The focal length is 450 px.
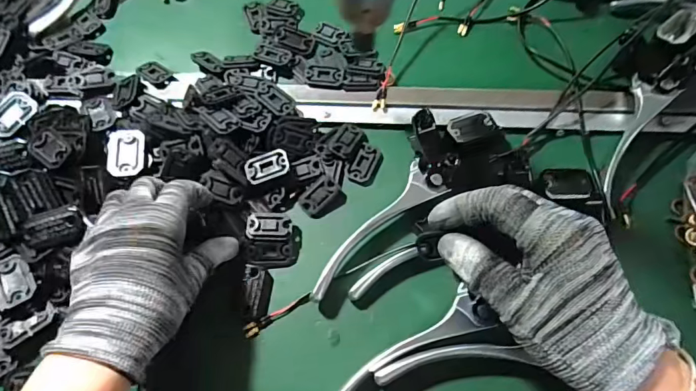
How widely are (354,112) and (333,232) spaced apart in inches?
4.54

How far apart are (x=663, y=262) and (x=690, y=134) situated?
0.123 m

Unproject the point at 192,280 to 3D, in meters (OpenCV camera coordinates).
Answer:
(-0.105, 0.057, 0.301)

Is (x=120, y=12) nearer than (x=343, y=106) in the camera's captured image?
No

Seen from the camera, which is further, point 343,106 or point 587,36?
point 587,36

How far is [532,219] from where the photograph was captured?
231 mm

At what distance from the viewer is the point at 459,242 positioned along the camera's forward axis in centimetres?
26.2

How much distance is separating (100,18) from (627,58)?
53.2cm

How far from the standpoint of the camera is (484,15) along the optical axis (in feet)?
1.517

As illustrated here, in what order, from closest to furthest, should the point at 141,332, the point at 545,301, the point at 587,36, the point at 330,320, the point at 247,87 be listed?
1. the point at 545,301
2. the point at 141,332
3. the point at 330,320
4. the point at 247,87
5. the point at 587,36

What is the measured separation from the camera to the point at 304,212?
1.260 ft

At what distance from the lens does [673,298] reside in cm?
35.7

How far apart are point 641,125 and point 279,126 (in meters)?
0.314

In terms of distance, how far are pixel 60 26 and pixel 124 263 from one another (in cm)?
32.7

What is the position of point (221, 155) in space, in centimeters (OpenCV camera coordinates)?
(-10.8, -3.4, 38.0)

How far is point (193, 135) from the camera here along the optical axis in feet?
1.245

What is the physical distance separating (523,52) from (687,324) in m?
0.279

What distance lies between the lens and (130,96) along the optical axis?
0.415 metres

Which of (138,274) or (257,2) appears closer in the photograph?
(138,274)

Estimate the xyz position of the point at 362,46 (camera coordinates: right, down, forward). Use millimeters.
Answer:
(15, -148, 443)

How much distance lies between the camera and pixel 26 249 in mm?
347

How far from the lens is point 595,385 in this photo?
21.5cm

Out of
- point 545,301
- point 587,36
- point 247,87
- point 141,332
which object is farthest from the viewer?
point 587,36
